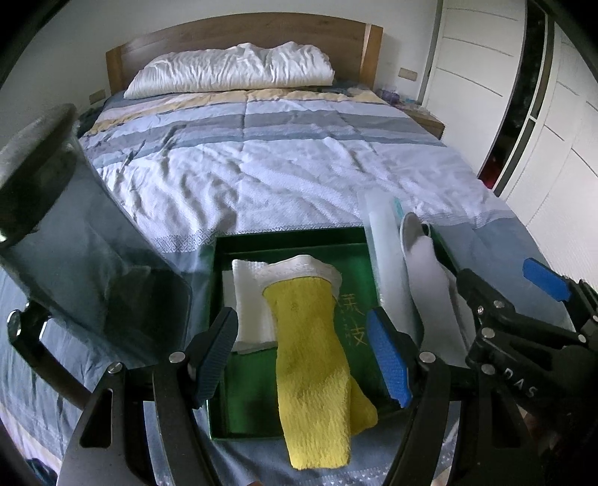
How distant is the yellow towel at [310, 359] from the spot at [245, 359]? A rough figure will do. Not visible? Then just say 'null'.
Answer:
3 in
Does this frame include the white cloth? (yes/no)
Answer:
yes
